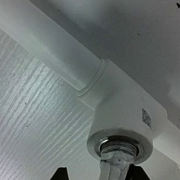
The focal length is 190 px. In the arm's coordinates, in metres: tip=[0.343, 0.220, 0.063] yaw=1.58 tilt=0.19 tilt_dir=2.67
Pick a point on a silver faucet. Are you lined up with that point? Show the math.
Silver faucet: at (114, 175)
Where the gripper would land: (104, 174)
Gap right in the picture ≈ 0.004 m
Gap up in the picture ≈ 0.009 m
Picture right, in the arm's axes = (cos(yaw), sin(yaw)) = (cos(1.58), sin(1.58)) = (-0.009, 1.000)
Picture up, in the arm's axes = (-sin(yaw), cos(yaw)) = (-1.000, -0.009)
Move = gap right · picture right + gap up · picture up = 0.004 · (-0.009, 1.000) + 0.009 · (-1.000, -0.009) = (-0.009, 0.004) m
Goal = tip + move = (0.343, 0.220) + (-0.009, 0.004) = (0.334, 0.224) m
Distance to move = √((-0.009)² + 0.004²) = 0.010 m
Lined up (within 0.02 m)? 0.010 < 0.02, so yes
